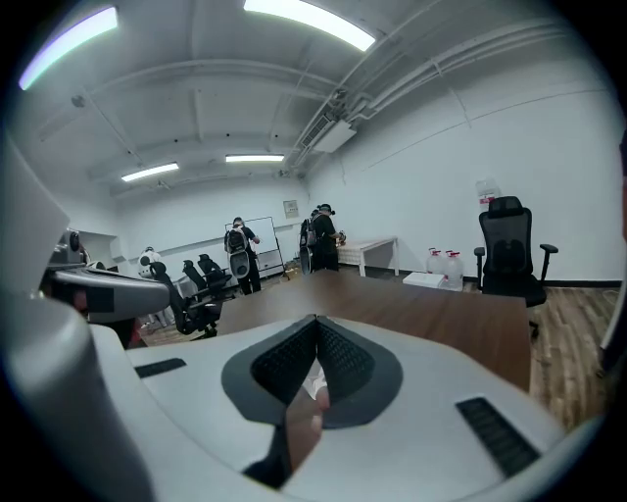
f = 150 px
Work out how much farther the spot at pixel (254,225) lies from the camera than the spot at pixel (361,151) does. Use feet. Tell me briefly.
Just about 3.4 feet.

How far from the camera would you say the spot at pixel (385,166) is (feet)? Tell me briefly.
8.1 feet.

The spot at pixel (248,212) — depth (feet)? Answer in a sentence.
That's 14.1 feet.

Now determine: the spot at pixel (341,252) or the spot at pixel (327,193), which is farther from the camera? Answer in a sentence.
The more distant is the spot at pixel (327,193).

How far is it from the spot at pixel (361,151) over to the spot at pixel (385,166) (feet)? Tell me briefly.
approx 2.5 feet

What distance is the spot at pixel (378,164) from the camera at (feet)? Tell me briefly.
Roughly 8.5 feet.

